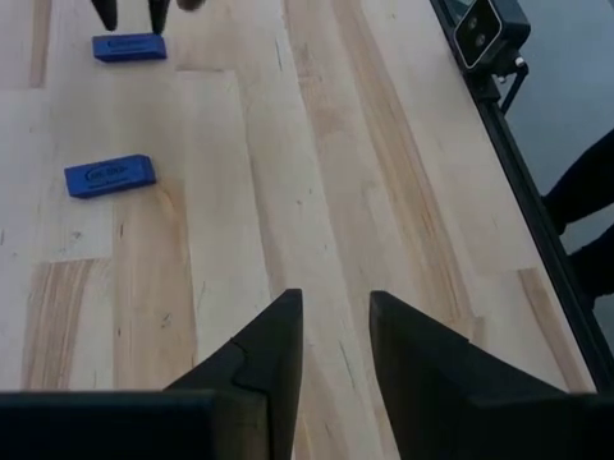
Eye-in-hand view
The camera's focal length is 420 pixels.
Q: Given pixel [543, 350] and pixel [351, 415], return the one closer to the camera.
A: pixel [351, 415]
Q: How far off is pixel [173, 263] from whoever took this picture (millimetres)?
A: 237 mm
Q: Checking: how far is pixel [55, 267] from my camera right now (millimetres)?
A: 224 mm
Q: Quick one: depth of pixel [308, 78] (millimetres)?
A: 315 mm
